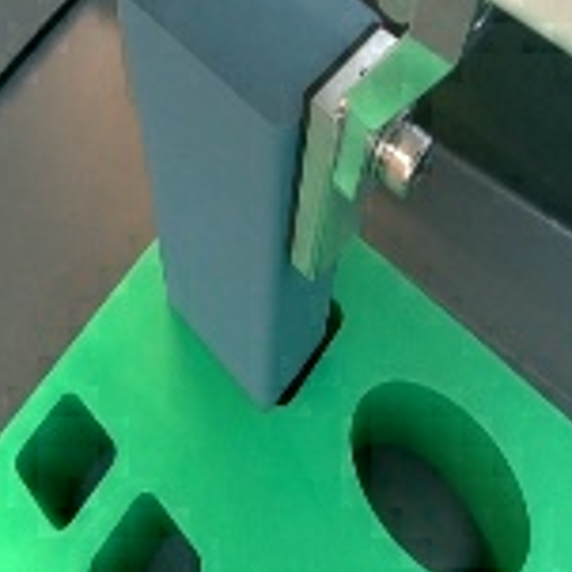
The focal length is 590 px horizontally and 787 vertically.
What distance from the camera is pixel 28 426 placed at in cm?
19.2

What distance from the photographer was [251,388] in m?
0.19

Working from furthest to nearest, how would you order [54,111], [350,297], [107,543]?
1. [54,111]
2. [350,297]
3. [107,543]

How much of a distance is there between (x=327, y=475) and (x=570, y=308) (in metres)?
0.13

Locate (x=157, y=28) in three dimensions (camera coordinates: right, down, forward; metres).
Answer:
(-0.026, -0.040, 0.117)

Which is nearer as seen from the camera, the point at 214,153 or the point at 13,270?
the point at 214,153

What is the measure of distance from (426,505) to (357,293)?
0.226ft

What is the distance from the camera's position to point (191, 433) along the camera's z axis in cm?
19.1

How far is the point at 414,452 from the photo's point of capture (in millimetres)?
234

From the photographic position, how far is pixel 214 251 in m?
0.16

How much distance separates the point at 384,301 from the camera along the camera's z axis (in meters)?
0.21

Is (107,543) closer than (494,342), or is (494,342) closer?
(107,543)

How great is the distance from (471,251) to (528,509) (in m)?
0.11

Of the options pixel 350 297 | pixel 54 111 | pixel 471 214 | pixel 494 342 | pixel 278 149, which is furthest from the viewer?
pixel 54 111

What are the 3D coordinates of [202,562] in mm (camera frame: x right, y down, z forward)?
(-25, 62, 178)

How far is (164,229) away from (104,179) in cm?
13.5

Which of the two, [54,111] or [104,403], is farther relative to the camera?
[54,111]

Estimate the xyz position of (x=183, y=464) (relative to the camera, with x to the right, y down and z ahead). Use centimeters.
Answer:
(-3.3, 4.3, 18.8)

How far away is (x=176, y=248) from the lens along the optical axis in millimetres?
172

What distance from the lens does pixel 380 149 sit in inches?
4.22

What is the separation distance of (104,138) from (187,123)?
7.37 inches

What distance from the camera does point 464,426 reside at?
0.652ft

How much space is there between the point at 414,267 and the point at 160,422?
129 millimetres
